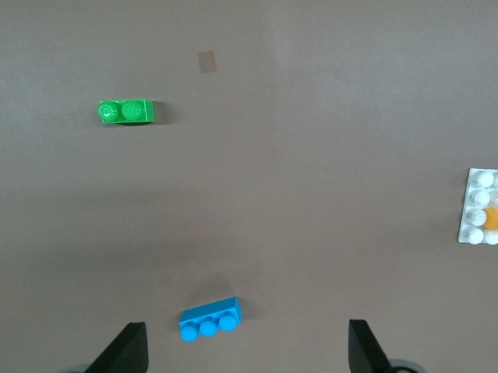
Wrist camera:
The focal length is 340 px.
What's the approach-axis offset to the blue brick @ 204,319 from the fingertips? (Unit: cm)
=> around 36.7cm
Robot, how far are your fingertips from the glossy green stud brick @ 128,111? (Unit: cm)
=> around 39.4cm
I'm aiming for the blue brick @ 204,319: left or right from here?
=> left
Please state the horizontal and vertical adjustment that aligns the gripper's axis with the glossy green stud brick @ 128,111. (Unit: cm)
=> 18.4cm to the left, 15.4cm up
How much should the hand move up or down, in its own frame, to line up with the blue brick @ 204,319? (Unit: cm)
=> 16.5cm down
